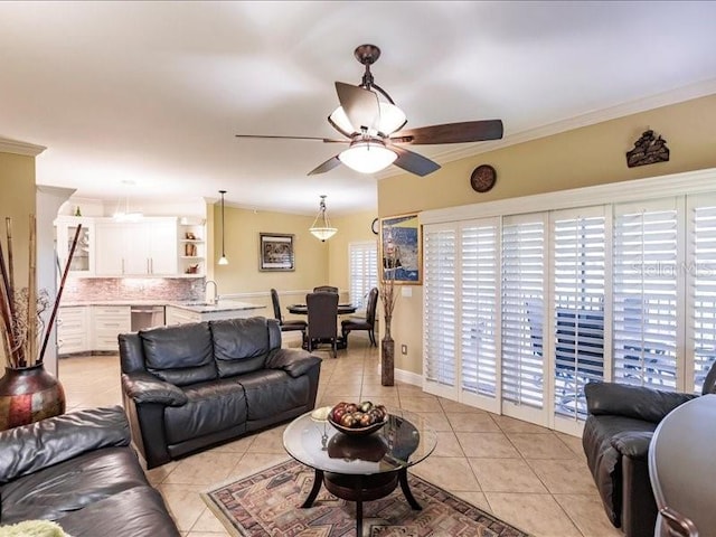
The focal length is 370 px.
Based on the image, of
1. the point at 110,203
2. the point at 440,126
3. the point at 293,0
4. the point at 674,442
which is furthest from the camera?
the point at 110,203

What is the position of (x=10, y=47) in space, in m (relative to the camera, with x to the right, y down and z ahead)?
(-1.94, -1.23, 2.06)

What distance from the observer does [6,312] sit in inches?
100

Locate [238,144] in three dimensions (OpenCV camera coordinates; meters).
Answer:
(-1.19, -1.23, 3.68)

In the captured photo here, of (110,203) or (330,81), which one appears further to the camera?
(110,203)

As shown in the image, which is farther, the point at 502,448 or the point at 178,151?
the point at 178,151

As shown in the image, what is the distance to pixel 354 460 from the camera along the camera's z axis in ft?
6.50

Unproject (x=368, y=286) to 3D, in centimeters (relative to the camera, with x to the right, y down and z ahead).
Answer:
(22, 39, 771)

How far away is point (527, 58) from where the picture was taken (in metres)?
2.22

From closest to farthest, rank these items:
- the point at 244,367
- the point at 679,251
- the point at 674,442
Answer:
the point at 674,442, the point at 679,251, the point at 244,367

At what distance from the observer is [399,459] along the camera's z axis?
2.01 metres

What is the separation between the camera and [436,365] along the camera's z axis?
4184 millimetres

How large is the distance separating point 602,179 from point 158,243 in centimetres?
660

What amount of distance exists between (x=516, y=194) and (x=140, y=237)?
20.2ft

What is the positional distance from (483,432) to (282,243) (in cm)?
565

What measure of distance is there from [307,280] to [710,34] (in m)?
7.12

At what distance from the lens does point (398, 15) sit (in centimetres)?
180

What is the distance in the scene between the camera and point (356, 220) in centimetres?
791

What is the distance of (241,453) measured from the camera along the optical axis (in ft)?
9.62

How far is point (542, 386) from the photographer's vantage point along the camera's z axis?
3.35 meters

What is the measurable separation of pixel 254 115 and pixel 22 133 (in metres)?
2.25

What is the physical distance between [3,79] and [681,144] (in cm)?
467

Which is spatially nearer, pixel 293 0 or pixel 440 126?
pixel 293 0
